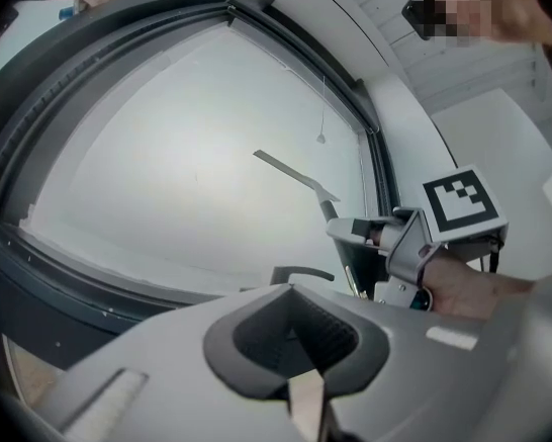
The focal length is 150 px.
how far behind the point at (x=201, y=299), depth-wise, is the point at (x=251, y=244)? From the camera, the point at (x=251, y=244) is more distant than the point at (x=201, y=299) by 7.4cm.
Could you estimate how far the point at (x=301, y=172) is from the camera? In camera coordinates, the point at (x=301, y=172) has a depth of 34.7cm.
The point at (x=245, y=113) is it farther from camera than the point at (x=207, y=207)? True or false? True.
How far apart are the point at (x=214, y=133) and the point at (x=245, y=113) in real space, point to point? The point at (x=245, y=113) lies at a distance from the point at (x=214, y=133) of about 9.4cm.
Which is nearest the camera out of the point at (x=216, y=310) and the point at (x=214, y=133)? Of the point at (x=216, y=310) and the point at (x=214, y=133), the shallower in depth is the point at (x=216, y=310).
